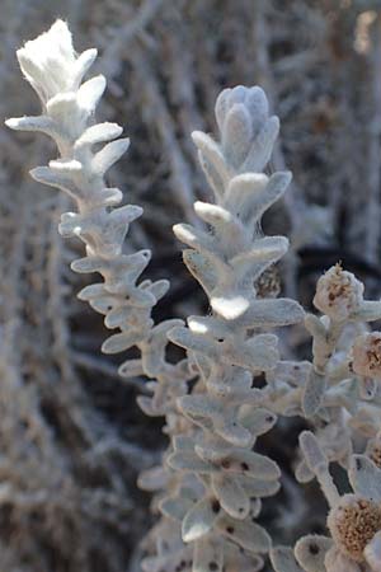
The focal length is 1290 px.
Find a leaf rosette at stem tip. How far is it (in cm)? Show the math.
Position in the image: (53, 62)
Opposite edges: (40, 98), (66, 24)
Span in the image = sqrt((66 - 40)**2 + (98 - 24)**2) = 78 px
Actual span ~ 1.2 cm
Depth = focal length * actual span / span in the image = 1290 * 1.2 / 78 = 19.8 cm
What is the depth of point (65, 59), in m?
0.205
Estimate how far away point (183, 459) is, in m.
0.222
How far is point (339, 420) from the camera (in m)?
0.234
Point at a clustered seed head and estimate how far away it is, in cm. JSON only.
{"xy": [338, 294], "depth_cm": 20.6}
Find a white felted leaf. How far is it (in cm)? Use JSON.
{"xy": [236, 134], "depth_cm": 18.7}
